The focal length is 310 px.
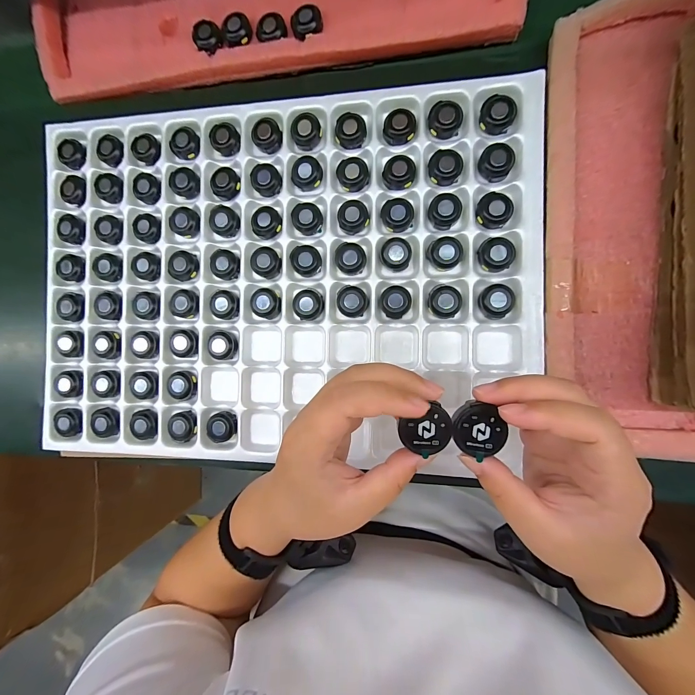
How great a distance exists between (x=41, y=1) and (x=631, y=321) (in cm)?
69.0

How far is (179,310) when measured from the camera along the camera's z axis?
1.061ft

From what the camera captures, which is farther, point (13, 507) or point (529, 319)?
point (13, 507)

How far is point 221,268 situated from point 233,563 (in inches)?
10.13

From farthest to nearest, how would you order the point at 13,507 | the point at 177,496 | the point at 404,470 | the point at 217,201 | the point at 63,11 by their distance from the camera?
the point at 177,496 → the point at 13,507 → the point at 63,11 → the point at 217,201 → the point at 404,470

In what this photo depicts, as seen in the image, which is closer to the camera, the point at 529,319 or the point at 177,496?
the point at 529,319

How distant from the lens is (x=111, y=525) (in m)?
0.754

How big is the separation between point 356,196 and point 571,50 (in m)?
0.211

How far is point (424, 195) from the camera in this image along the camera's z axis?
29.0 cm

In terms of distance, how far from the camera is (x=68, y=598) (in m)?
0.668

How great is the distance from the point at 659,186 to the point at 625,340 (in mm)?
132

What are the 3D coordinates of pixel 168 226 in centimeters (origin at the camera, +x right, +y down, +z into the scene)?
(-18.9, -12.7, 33.1)

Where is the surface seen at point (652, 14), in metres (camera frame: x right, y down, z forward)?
(0.256, -0.279, 0.263)

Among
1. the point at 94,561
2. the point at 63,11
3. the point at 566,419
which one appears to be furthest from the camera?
the point at 94,561

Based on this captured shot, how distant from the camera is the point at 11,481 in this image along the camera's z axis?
1.875 feet

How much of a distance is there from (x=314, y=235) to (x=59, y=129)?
0.310 m

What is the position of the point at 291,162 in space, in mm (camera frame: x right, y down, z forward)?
(-55, -182, 310)

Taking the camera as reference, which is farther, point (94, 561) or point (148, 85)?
point (94, 561)

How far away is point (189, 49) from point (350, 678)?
555mm

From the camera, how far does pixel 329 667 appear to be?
0.596 ft

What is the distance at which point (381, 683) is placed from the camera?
17.8cm

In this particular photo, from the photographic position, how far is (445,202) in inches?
11.22

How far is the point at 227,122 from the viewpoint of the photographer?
1.041 ft
